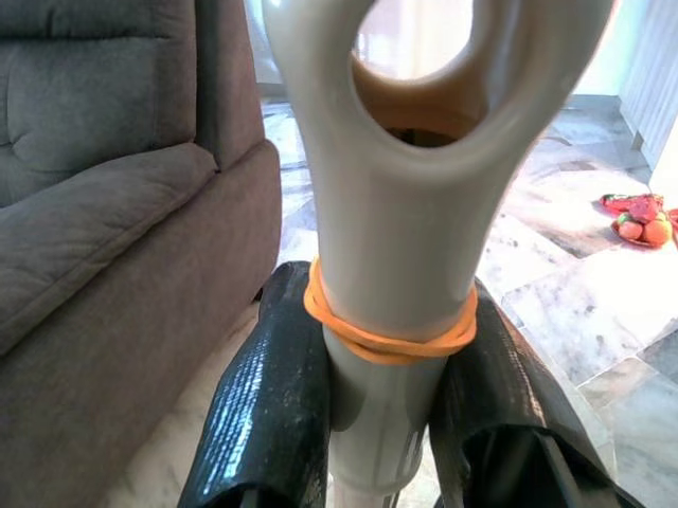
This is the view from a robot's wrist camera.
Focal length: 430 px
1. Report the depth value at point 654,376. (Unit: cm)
97.7
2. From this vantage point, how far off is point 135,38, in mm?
779
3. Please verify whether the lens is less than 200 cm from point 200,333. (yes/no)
Yes.
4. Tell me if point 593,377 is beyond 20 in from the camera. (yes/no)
Yes.
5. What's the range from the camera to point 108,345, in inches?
25.3
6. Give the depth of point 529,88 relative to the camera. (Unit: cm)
6.5
